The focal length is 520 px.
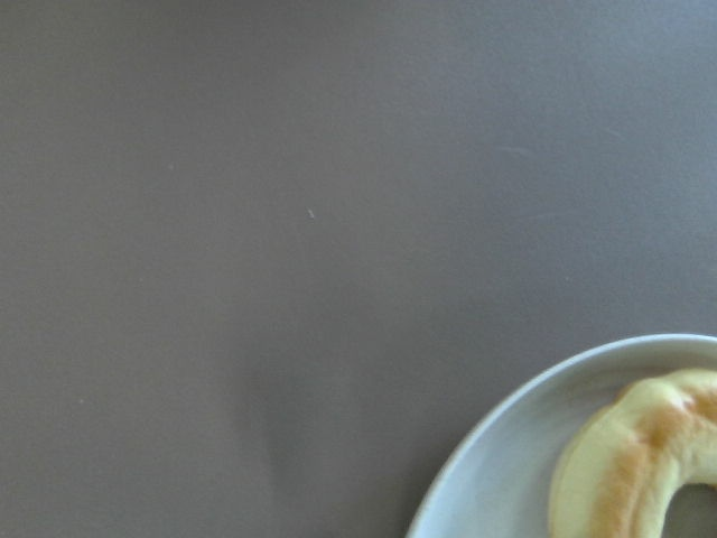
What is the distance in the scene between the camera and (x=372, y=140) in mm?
201

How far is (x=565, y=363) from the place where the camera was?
16.8 cm

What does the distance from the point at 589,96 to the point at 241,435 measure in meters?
0.190

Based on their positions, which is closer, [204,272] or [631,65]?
[204,272]

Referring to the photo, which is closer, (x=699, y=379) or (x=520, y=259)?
(x=699, y=379)

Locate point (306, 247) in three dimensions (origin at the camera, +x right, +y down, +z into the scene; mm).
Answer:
(-19, -9, 191)

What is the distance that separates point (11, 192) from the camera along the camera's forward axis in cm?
18.3

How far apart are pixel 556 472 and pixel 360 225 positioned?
4.20 inches

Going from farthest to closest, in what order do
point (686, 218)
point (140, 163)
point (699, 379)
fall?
point (686, 218), point (140, 163), point (699, 379)

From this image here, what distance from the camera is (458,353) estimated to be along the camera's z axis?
0.190 m

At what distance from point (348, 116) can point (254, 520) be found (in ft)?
0.489

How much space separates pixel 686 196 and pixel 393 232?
0.122m

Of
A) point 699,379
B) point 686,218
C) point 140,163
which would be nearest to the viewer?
point 699,379

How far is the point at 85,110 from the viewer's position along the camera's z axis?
19.1cm

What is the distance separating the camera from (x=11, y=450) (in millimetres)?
169

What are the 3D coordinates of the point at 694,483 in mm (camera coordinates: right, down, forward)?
(108, 69, 168)

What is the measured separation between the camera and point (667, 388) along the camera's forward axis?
0.526ft

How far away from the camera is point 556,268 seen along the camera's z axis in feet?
0.656

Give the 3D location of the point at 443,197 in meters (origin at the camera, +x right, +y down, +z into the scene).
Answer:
(0.032, -0.028, 0.200)

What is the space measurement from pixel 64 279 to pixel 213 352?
0.057 metres

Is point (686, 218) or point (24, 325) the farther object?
point (686, 218)

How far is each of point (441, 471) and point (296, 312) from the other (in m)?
0.073

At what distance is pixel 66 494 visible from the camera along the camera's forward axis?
16.8 centimetres
